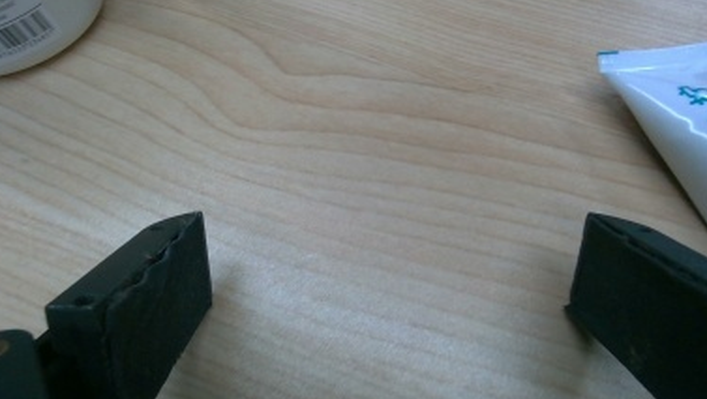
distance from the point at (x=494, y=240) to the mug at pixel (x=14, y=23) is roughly 156 millimetres
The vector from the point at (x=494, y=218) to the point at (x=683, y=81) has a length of 65 millimetres.
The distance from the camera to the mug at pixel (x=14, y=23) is 125 millimetres.
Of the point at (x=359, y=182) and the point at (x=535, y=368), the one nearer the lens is the point at (x=535, y=368).
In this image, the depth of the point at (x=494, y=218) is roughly 109 millimetres.
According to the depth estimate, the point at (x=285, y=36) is 144 millimetres from the camera.
